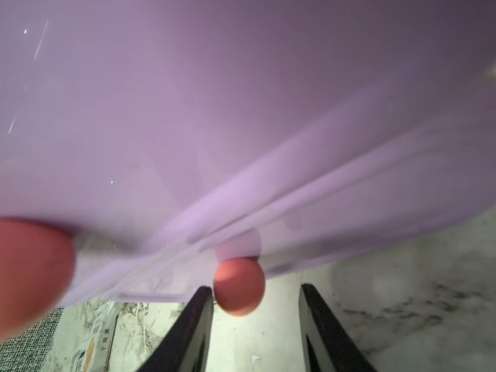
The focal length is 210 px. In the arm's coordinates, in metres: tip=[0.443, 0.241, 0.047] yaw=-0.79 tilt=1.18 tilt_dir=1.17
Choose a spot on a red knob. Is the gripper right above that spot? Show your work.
Red knob: at (238, 284)
Going straight down, the gripper lands at: (255, 299)
Error right in the image ~ 0.000 m
Error up in the image ~ 0.004 m
Image right, in the arm's axes = (cos(yaw), sin(yaw)) = (cos(-0.79), sin(-0.79)) = (0.704, -0.710)
Image up, in the arm's axes = (-sin(yaw), cos(yaw)) = (0.710, 0.704)
Move = error right * image right + error up * image up = 0.000 * (0.704, -0.710) + 0.004 * (0.710, 0.704) = (0.003, 0.003) m
Target = tip + move = (0.443, 0.241) + (0.003, 0.003) = (0.446, 0.244) m
Length of the move = sqrt(0.003**2 + 0.003**2) = 0.004 m
Lined up (within 0.02 m)? 0.004 < 0.02, so yes
